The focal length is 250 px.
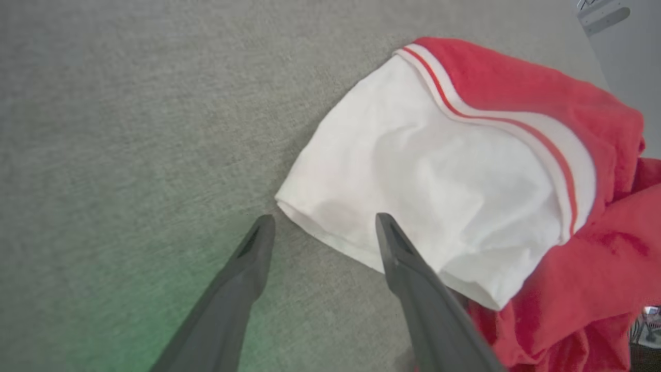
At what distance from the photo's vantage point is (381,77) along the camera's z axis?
15.8 cm

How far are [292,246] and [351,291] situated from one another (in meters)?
0.04

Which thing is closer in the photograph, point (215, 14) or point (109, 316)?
point (109, 316)

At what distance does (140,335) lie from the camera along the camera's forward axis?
0.10 metres

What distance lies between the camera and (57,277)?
0.09 meters

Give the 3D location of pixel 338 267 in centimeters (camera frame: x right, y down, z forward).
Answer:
(0.5, 4.6, 13.1)

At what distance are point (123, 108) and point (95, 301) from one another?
3.20 inches

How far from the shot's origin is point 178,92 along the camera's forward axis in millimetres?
122

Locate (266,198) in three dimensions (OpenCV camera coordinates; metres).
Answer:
(-0.031, 0.009, 0.126)

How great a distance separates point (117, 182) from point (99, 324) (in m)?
0.06

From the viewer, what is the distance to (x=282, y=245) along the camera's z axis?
0.12 meters

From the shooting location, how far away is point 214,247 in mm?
112

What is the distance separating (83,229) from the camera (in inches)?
3.83

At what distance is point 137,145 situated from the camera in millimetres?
111

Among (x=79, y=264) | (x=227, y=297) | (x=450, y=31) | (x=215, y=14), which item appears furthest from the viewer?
(x=450, y=31)

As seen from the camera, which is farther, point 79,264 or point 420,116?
point 420,116

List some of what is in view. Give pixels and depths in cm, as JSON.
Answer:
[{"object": "green glow", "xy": [170, 290], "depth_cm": 10.3}]

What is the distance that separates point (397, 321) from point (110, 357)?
0.13m
